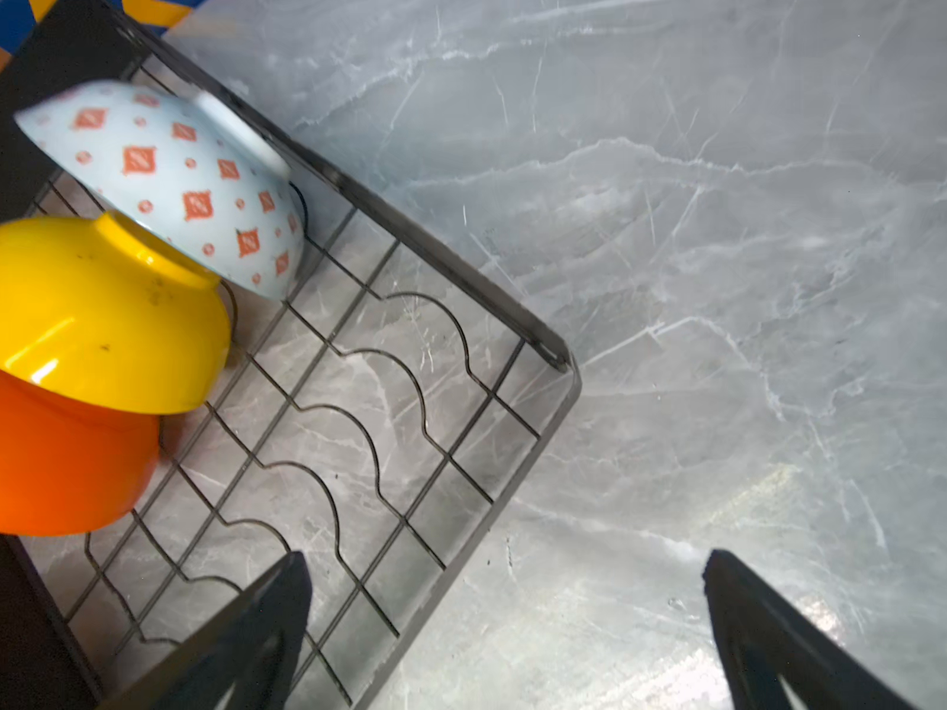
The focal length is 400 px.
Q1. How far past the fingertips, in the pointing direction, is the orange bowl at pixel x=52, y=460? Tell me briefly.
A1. Roughly 7.9 cm.

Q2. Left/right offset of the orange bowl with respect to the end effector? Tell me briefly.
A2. Close to 21.3 cm to the left.

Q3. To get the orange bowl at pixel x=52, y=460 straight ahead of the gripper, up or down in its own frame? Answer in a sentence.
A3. The gripper should go down.

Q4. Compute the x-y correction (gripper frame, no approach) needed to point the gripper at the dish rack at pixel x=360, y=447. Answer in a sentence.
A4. Shift 8.7 cm to the left and 6.3 cm down.

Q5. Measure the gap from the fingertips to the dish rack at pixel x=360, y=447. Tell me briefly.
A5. roughly 16.0 cm

